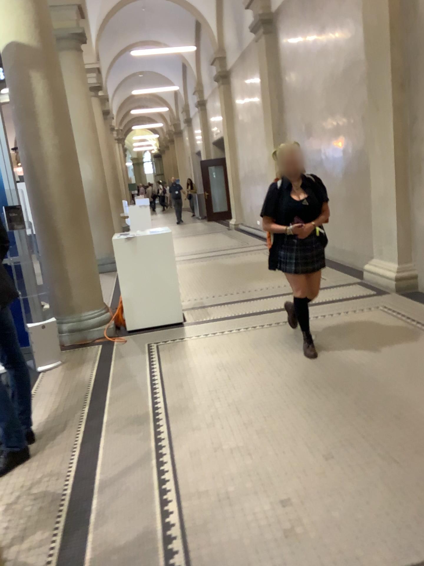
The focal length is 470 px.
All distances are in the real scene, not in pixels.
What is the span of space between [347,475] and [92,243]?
11.4 feet

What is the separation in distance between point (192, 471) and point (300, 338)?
2015 mm

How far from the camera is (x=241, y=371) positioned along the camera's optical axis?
359 centimetres

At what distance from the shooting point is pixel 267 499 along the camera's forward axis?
7.04ft

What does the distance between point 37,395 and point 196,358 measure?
129 centimetres

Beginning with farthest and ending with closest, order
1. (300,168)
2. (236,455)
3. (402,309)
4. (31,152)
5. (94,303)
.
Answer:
1. (94,303)
2. (402,309)
3. (31,152)
4. (300,168)
5. (236,455)

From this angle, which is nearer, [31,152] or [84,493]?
[84,493]

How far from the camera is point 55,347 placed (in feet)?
13.7

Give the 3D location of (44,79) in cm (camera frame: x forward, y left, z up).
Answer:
(430, 156, 186)

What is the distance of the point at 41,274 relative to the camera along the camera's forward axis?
450 cm

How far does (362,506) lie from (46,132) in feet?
13.1

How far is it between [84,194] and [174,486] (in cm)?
334

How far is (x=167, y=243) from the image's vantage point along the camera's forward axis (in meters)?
4.78

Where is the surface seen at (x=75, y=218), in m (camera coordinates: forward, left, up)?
(4.72, 1.39, 0.63)

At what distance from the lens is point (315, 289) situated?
12.6ft

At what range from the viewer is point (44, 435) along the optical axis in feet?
9.63

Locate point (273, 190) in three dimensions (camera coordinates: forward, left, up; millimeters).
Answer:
(3652, -477, 713)

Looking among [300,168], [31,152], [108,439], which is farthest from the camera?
[31,152]

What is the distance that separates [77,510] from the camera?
221cm

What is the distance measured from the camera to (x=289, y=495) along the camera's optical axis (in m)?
2.16

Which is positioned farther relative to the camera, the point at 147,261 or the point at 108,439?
the point at 147,261

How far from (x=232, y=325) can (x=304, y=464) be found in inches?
95.8

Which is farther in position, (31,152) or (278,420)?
(31,152)
